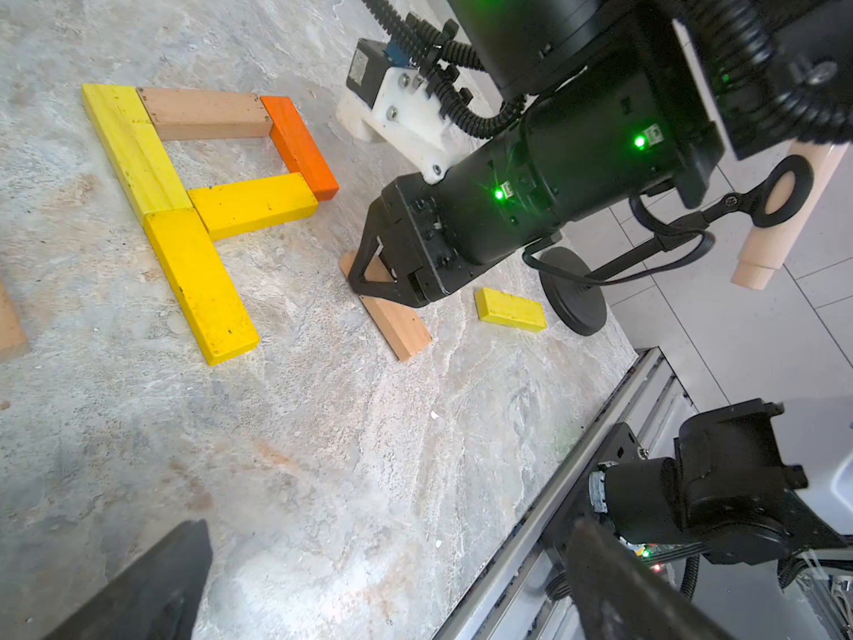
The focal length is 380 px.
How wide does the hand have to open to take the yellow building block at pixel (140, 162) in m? about 0.032 metres
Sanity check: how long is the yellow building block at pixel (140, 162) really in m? about 0.088 metres
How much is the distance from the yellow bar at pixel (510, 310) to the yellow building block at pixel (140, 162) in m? about 0.325 metres
